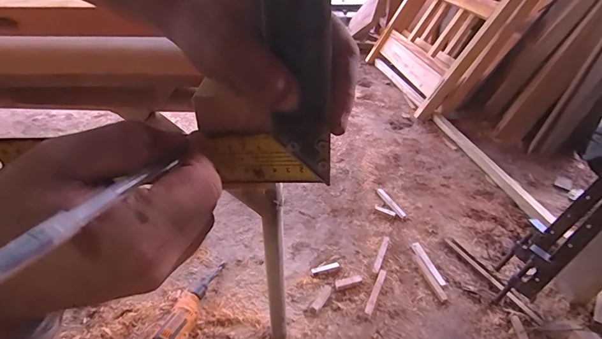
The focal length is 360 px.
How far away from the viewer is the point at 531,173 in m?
1.720

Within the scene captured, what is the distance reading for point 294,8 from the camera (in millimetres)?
211

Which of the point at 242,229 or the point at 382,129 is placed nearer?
the point at 242,229

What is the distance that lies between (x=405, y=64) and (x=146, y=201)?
8.302ft

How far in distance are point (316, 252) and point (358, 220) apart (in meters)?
0.248

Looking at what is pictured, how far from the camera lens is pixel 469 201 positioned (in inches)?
62.01

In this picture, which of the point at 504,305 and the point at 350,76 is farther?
the point at 504,305

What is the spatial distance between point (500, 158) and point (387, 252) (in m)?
0.905

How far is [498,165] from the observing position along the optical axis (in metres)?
1.777

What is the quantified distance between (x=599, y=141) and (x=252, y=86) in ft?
8.224

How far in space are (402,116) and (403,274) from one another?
118.0 cm

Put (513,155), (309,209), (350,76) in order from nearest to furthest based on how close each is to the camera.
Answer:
(350,76) < (309,209) < (513,155)

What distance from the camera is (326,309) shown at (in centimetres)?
113.3

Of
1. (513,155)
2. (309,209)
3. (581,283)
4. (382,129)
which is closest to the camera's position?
(581,283)

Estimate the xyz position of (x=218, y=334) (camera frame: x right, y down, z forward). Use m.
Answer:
(-0.246, 0.490, 1.062)

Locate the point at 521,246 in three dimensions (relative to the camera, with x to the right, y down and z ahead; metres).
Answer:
(0.754, 0.265, 1.222)

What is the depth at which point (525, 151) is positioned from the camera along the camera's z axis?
6.086 feet

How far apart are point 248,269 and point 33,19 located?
98.0cm

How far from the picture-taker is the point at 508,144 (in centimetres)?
192.2

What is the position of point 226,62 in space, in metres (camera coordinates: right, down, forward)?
(-0.043, -0.063, 0.209)

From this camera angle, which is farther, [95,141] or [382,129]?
[382,129]

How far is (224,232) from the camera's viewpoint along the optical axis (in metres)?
1.401

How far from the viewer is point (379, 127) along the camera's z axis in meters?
2.066
